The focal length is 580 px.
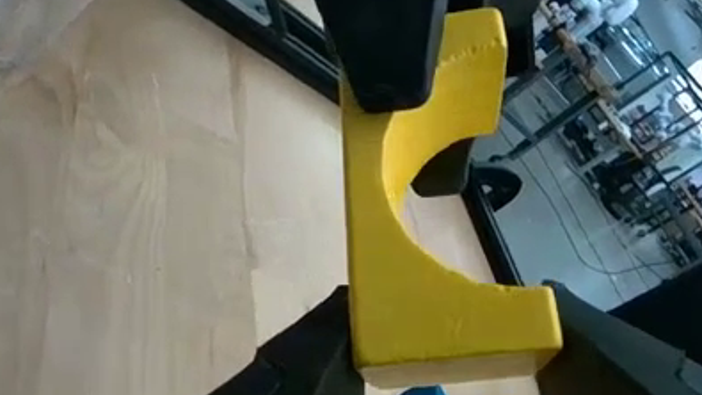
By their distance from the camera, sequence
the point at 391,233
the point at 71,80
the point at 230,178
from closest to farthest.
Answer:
the point at 391,233
the point at 71,80
the point at 230,178

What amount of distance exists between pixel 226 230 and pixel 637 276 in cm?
441.8

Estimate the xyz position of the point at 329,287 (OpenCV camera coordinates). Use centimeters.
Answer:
(-1.2, 5.3, 34.5)

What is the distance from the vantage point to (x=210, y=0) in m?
0.419

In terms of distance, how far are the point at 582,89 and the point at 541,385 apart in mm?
4081

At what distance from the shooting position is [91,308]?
0.225 m

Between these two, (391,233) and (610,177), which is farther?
(610,177)

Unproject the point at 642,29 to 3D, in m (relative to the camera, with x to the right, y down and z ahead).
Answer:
(2.365, -1.364, 4.519)

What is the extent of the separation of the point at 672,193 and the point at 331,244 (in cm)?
460.2

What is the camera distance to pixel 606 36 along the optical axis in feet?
11.451

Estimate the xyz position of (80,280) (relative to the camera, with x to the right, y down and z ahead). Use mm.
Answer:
(-103, 32, 228)

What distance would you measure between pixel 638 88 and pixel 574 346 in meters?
4.917

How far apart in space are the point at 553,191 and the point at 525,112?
25.20 inches

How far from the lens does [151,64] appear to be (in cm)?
34.6

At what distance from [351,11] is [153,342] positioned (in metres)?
0.177

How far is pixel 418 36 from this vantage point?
101 millimetres

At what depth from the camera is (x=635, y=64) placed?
436.3 cm

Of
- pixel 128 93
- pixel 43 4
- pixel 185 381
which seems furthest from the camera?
pixel 128 93

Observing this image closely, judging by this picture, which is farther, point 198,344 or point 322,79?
point 322,79

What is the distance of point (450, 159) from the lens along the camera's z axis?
0.422 ft

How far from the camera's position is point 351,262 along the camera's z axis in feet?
0.301

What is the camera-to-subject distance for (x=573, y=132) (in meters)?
4.579
